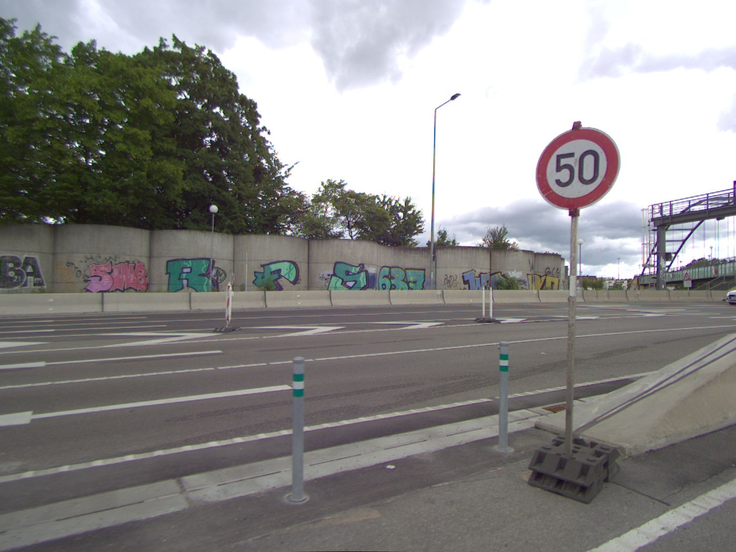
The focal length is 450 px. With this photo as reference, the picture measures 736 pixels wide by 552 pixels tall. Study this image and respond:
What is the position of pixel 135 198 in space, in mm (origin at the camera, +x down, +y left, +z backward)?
(-3887, 12145, -23331)

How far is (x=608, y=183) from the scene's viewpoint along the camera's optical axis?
3349mm

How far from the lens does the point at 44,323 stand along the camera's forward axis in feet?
44.8

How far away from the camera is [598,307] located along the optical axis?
2296cm

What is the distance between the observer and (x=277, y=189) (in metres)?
30.4

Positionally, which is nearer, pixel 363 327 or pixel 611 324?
pixel 363 327

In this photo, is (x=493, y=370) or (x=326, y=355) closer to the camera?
(x=493, y=370)

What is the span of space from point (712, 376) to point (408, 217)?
33223 mm

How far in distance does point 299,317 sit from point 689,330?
40.9 ft

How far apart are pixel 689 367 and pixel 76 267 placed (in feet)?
87.1

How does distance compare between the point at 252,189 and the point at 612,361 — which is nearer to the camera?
the point at 612,361

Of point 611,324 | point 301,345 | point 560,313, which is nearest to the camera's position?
point 301,345

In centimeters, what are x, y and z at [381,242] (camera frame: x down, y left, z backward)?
(-233, -92, -3301)

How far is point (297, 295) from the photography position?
2298 centimetres

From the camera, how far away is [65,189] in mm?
21855

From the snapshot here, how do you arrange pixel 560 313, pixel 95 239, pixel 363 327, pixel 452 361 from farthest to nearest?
pixel 95 239 → pixel 560 313 → pixel 363 327 → pixel 452 361

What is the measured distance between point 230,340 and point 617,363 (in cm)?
804

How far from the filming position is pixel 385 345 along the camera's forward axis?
32.9 feet

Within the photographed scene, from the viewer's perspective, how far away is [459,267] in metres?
32.8

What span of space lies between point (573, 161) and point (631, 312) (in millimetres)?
19669

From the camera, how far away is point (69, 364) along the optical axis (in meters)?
7.33

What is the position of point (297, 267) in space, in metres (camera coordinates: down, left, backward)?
(-0.55, 4.49, -28.61)

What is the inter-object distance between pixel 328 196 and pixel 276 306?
952cm
